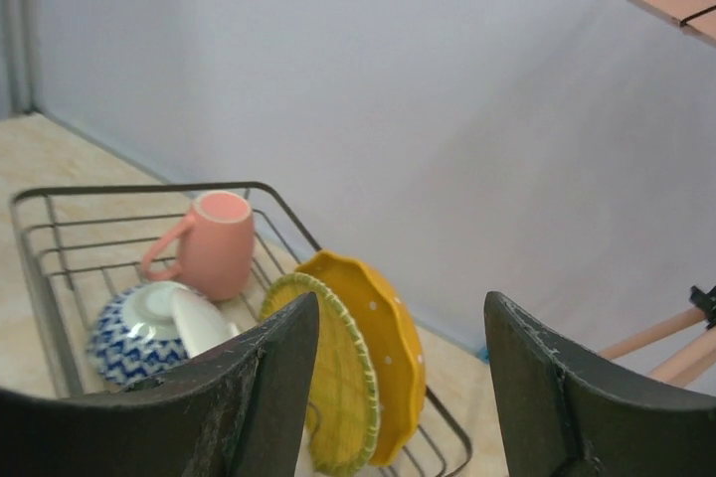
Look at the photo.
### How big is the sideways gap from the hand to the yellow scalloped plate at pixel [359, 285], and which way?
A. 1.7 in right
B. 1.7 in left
B.

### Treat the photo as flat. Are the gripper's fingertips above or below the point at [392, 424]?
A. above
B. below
A.

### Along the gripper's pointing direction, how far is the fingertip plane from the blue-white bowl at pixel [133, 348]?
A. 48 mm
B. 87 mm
B.

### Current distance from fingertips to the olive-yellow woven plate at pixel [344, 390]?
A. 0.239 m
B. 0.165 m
A.

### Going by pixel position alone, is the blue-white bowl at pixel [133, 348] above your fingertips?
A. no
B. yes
A.

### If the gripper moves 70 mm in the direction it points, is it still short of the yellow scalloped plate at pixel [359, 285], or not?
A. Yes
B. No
A.

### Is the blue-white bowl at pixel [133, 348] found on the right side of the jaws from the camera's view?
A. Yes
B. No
B.

